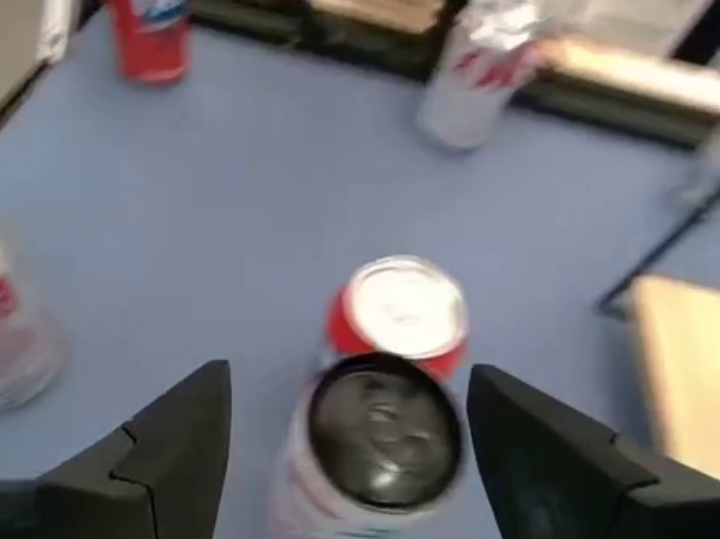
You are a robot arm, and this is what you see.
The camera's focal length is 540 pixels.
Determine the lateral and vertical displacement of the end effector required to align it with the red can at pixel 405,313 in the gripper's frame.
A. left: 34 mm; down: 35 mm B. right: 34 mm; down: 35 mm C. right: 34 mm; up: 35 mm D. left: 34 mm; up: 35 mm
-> B
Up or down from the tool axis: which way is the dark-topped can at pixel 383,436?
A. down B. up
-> A
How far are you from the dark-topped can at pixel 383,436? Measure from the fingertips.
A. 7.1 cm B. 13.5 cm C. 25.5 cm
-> A
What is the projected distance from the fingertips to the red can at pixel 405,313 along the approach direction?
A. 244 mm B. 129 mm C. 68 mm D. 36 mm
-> B
